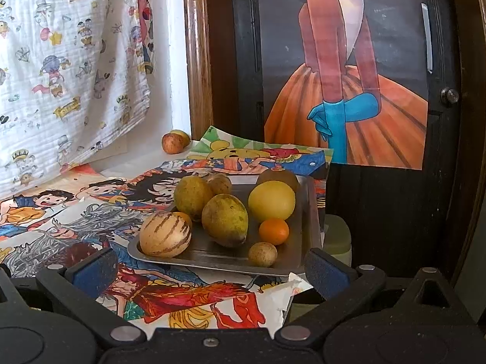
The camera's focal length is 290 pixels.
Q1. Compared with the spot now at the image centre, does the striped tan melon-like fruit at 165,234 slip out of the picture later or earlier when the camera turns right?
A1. earlier

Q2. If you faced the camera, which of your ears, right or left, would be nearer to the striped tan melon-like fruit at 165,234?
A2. right

